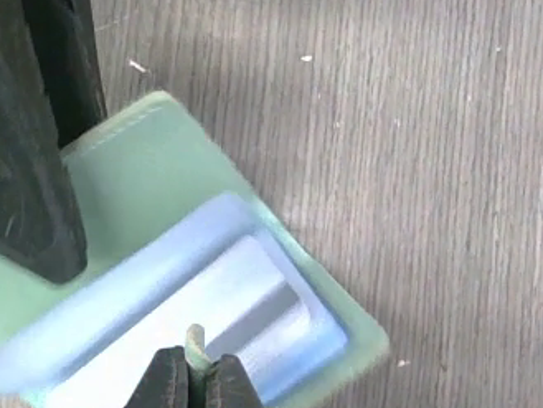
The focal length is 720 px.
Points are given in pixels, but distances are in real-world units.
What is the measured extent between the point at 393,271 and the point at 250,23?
0.313 ft

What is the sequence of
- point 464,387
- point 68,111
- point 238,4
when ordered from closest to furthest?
point 68,111 < point 464,387 < point 238,4

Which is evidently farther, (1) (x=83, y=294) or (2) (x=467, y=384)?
(2) (x=467, y=384)

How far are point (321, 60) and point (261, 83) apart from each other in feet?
0.068

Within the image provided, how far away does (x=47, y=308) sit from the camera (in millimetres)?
186

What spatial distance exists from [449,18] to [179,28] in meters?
0.089

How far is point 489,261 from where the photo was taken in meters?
0.231

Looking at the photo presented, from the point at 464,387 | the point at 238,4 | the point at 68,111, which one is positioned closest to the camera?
the point at 68,111

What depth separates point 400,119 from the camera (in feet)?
0.786

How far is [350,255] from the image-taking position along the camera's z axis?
0.234 m

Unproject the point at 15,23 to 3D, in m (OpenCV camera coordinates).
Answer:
(-0.049, -0.034, 0.137)

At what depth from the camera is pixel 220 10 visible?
24.9 cm

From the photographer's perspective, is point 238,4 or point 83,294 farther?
point 238,4

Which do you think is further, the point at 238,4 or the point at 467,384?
the point at 238,4

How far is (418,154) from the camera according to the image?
0.237 m

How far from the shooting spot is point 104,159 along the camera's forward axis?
0.572 ft

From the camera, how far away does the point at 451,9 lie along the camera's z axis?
0.244 m

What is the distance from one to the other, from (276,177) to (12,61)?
11.6cm

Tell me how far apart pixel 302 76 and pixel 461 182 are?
62 millimetres

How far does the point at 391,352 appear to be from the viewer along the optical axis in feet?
0.751

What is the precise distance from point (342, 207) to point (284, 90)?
4.4 cm

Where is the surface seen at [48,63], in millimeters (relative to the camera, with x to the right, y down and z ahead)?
(-54, -34, 174)

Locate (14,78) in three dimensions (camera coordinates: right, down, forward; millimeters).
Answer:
(-50, -24, 139)
